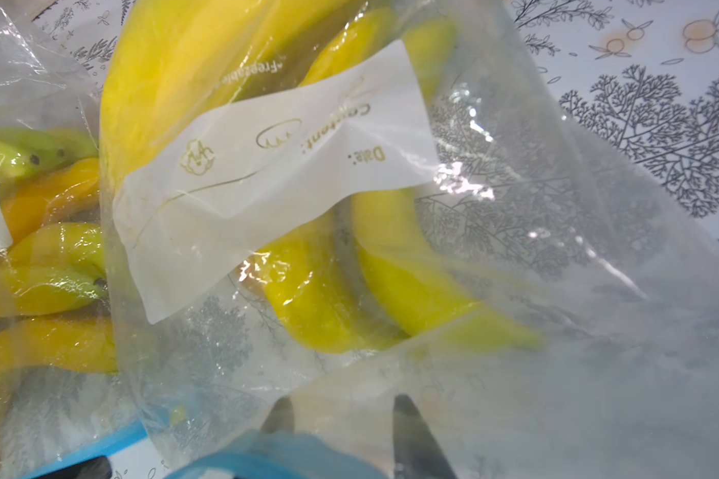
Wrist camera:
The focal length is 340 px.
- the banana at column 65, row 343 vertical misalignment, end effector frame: down 7.2 cm
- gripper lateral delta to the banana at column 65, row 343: left 17.1 cm
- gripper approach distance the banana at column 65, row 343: 9.5 cm
